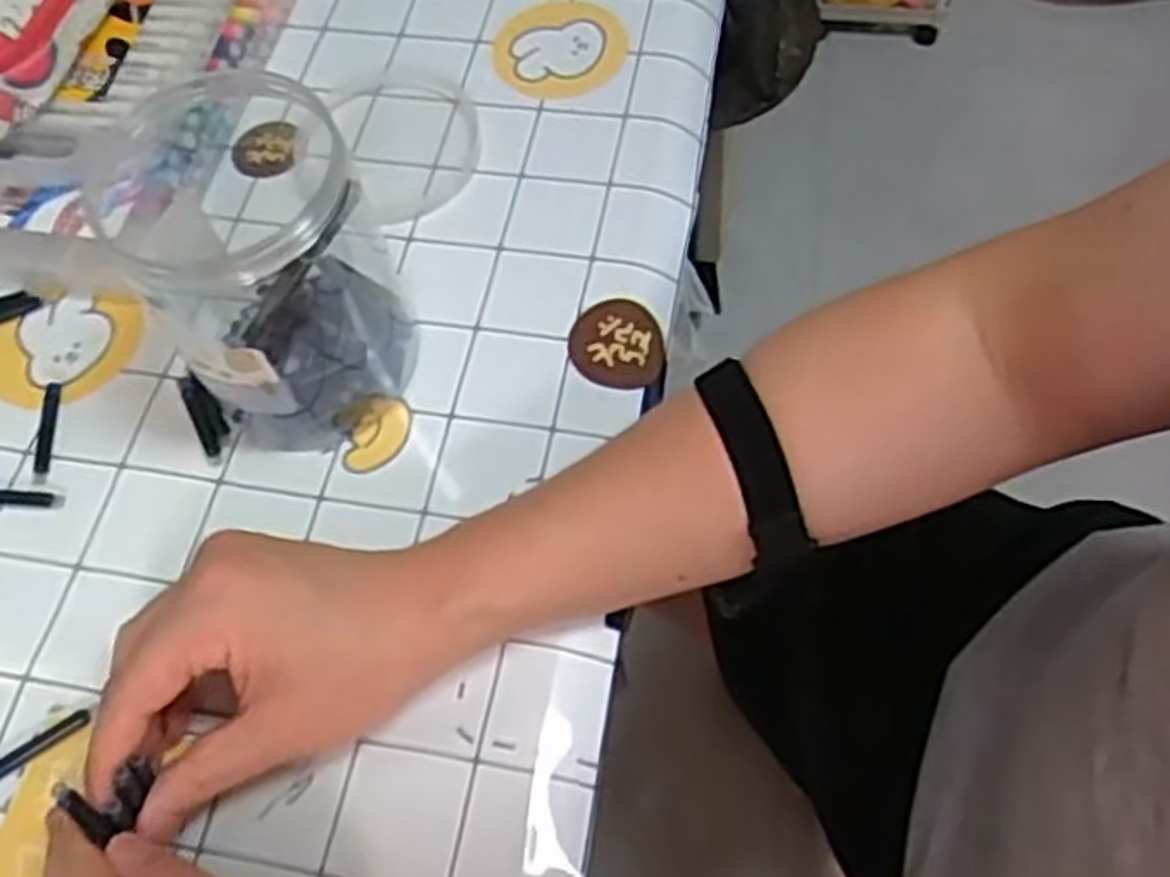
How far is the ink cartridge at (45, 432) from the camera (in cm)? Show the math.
Edges: (53, 382), (38, 483)
Physical size ≈ 4.9 cm
Apparent size = √((53 - 38)² + (483 - 382)²) = 102 px
Focal length ≈ 1100 px
Distance = focal length · physical size / apparent size = 1100 · 4.9 / 102 = 52.8 cm
